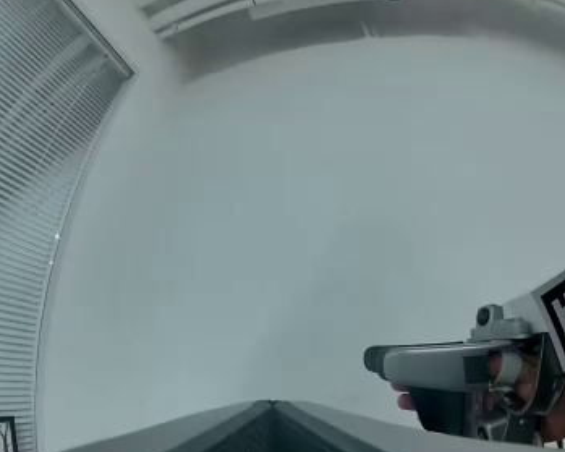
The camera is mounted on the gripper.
Determine whether point (148,133) or point (224,224) is closer to the camera.
A) point (224,224)
B) point (148,133)
Answer:
A) point (224,224)
In three-dimensional space, how far apart are point (332,185) and point (319,297)?
A) 1.399 m
B) 2.708 m
C) 0.373 m
D) 0.722 m
Answer:
C) 0.373 m
What depth would a depth sensor at the camera report for point (180,284)?
A) 0.389 m
B) 0.838 m
Answer:
B) 0.838 m
Figure out whether point (212,89) or point (332,185) is nearer the camera.
A) point (212,89)
B) point (332,185)
Answer:
B) point (332,185)
I need to know: is point (183,268) over 0.36 m from the camera?
A) No
B) Yes
Answer:
B) Yes
Estimate how far from the lens point (319,297) is.
A) 0.671 m
B) 1.144 m
Answer:
A) 0.671 m
Measure how far point (183,268) and point (224,224) are from each other.
A) 0.453 m
B) 0.223 m
C) 0.920 m
D) 0.110 m
Answer:
B) 0.223 m
Estimate the distance that separates point (180,284) and point (148,133).
A) 0.838 m
B) 1.541 m
Answer:
A) 0.838 m
